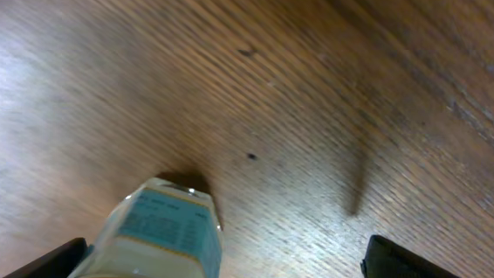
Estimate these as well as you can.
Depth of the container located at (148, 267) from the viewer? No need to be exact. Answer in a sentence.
The z-distance from the camera to the container is 72 millimeters.
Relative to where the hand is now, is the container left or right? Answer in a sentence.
Relative to the gripper, the container is on the left.
